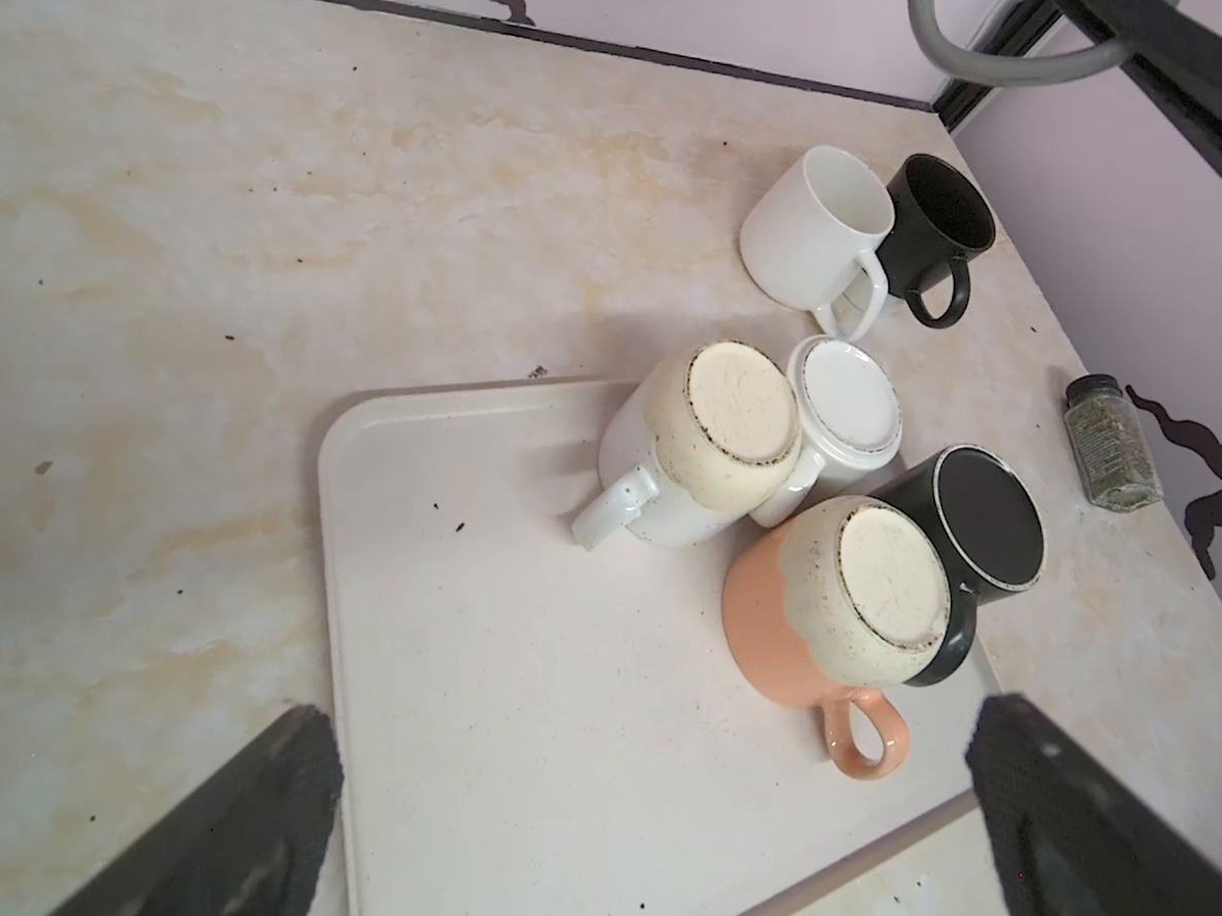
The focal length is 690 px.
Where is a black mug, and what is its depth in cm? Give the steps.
Position in the image: (951, 229)
Opposite edges: (904, 298), (959, 170)
Size in pixels = sqrt((959 - 904)**2 + (298 - 170)**2) = 139 px
Real size ~ 10.5 cm
Distance = focal length * real size / size in pixels = 690 * 10.5 / 139 = 52.1 cm
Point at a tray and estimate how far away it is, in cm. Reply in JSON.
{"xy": [582, 797], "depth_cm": 32.0}
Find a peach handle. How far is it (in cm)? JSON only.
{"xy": [869, 699], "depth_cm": 34.8}
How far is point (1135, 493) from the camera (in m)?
0.57
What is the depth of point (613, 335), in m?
0.46
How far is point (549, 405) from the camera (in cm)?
41.0
